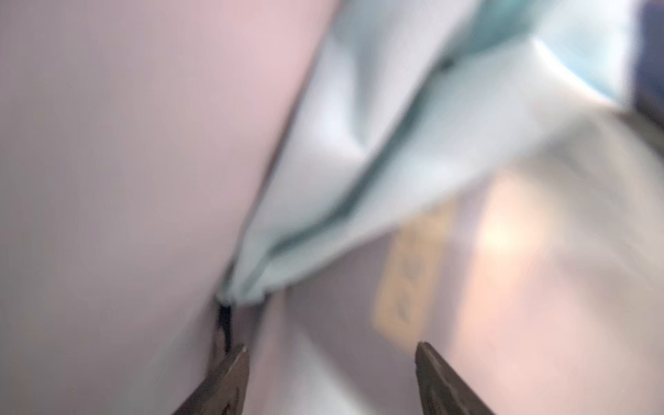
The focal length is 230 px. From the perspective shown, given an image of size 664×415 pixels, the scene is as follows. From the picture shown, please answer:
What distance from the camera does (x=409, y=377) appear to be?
0.385 ft
